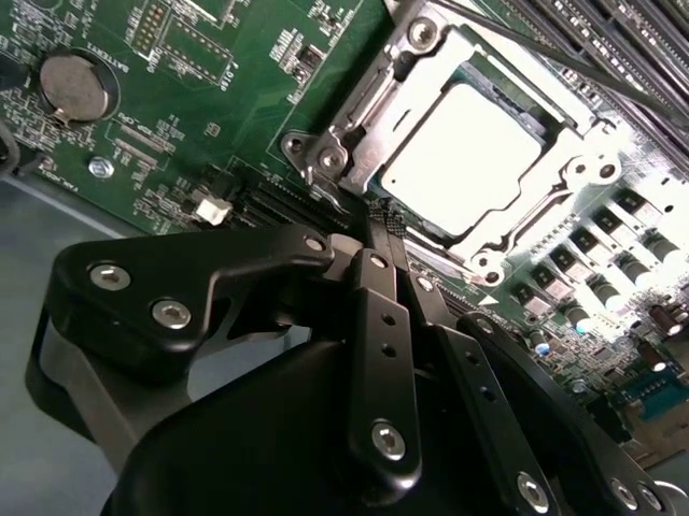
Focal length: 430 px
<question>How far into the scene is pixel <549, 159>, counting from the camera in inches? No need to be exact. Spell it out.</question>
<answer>six inches</answer>
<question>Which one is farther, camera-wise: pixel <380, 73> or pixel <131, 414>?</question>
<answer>pixel <380, 73></answer>
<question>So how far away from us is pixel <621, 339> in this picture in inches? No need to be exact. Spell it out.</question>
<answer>eight inches</answer>
